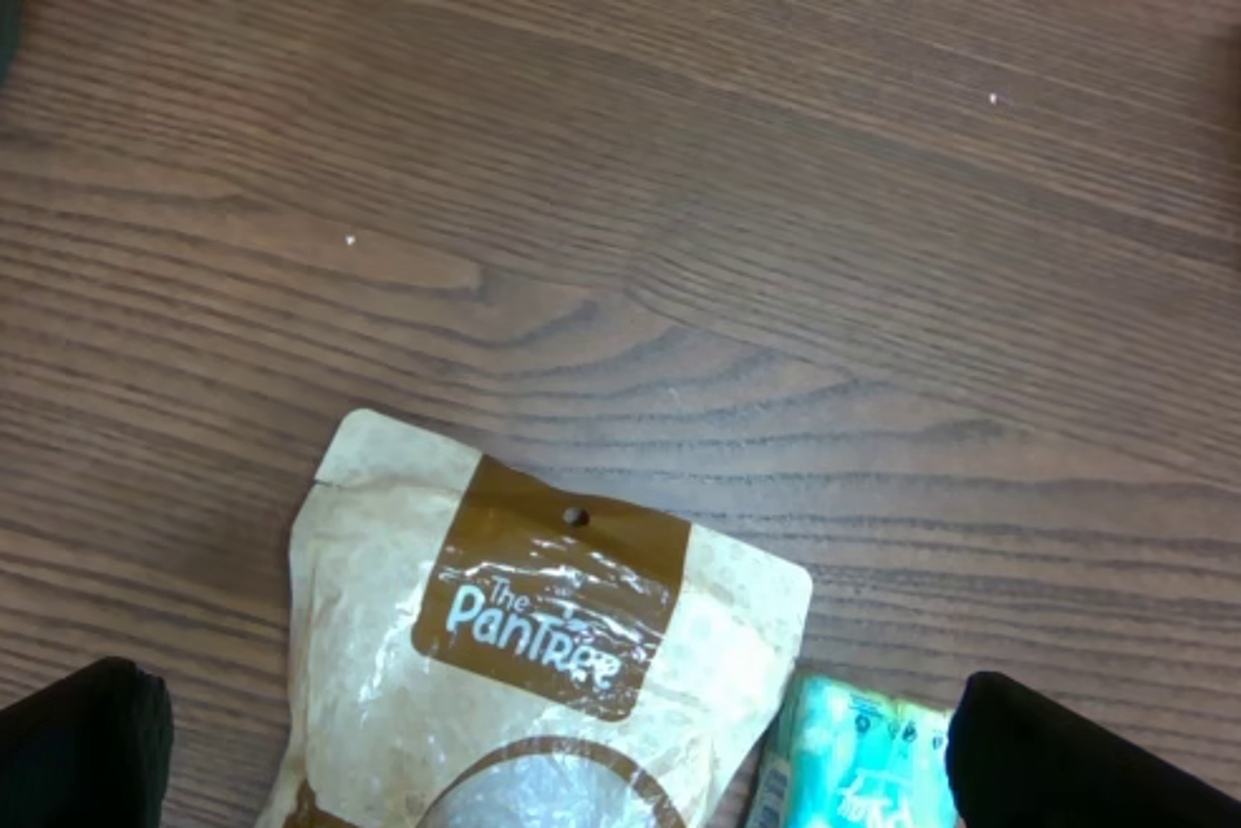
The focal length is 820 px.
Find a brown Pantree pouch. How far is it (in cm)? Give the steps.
Location: (546, 639)
Endpoints: (290, 635), (724, 785)
Apparent span = sqrt((724 - 290)**2 + (785 - 635)**2) = 459 px
Actual span ~ 13.3 cm
Depth = focal length * actual span / apparent span = 820 * 13.3 / 459 = 23.8 cm
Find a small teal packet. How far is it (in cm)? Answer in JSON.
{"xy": [856, 811], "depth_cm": 22.9}
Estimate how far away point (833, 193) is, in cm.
29.0
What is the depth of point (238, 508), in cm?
25.2
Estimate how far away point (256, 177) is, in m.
0.27
